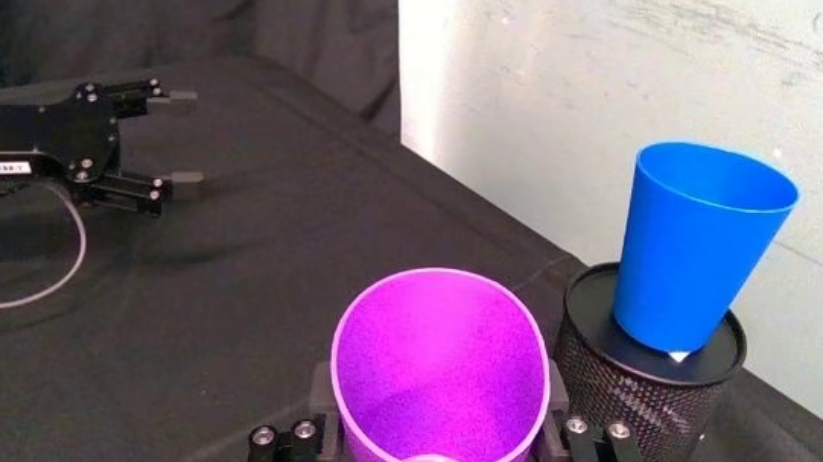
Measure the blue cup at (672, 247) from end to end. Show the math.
True size ≈ 9.6 cm
Edges: (622, 327), (734, 152)
Size in pixels = sqrt((734 - 622)^2 + (327 - 152)^2) = 208 px
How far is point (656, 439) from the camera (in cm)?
27.7
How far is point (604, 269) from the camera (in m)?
0.324
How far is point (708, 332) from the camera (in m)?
0.265
